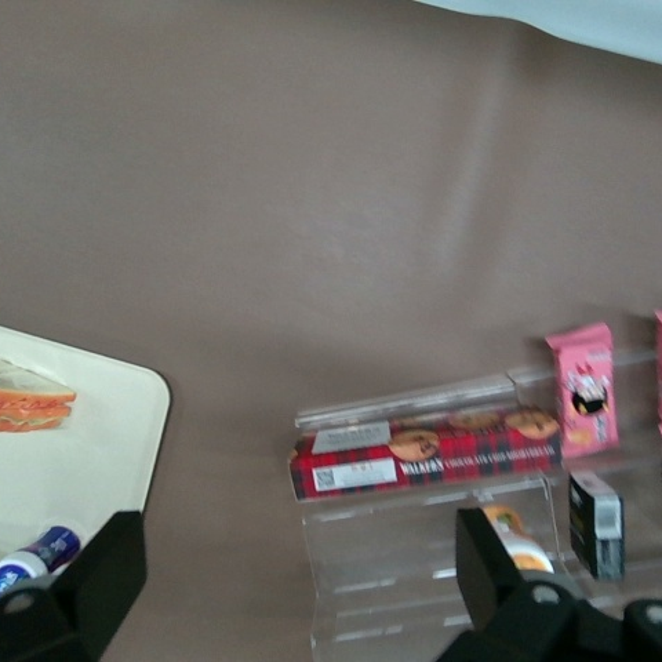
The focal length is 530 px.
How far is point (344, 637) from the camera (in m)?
0.447
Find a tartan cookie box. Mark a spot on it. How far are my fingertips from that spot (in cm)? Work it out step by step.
Where the fingertips would meet: at (305, 514), depth ≈ 15.5 cm
Tartan cookie box: at (462, 444), depth ≈ 46.8 cm
Ahead = object depth − fingertip depth = 46.8 − 15.5 = 31.3 cm
Right of the fingertips ≈ 11.9 cm
Down from the fingertips ≈ 4.6 cm
Total distance = √(ahead² + right² + down²) = √(31.3² + 11.9² + 4.6²) = 33.8 cm
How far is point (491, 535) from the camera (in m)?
0.121
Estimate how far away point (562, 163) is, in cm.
55.4
